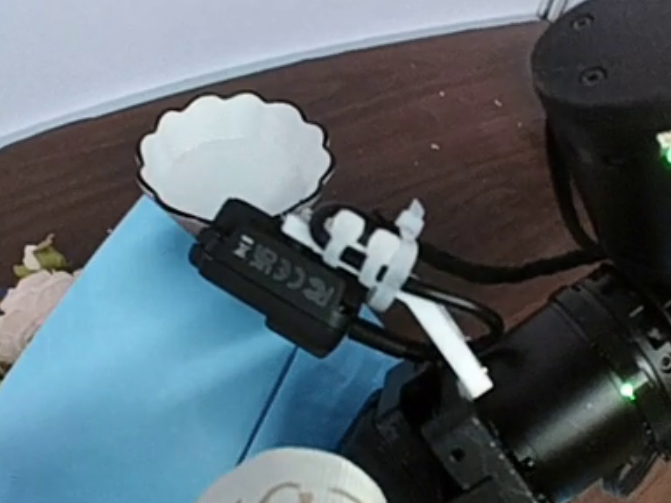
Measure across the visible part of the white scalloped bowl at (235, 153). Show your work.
Actual size ≈ 13.7 cm
Edge pixels: (140, 163), (328, 149)
Apparent size = √((328 - 140)² + (163 - 149)²) = 189 px
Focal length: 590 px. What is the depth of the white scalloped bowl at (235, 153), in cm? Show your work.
Depth = focal length · actual size / apparent size = 590 · 13.7 / 189 = 42.8 cm
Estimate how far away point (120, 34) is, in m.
0.456
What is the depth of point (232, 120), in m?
0.439
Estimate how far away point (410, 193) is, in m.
0.470
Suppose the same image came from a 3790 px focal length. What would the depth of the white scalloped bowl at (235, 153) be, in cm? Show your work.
Depth = focal length · actual size / apparent size = 3790 · 13.7 / 189 = 274.7 cm
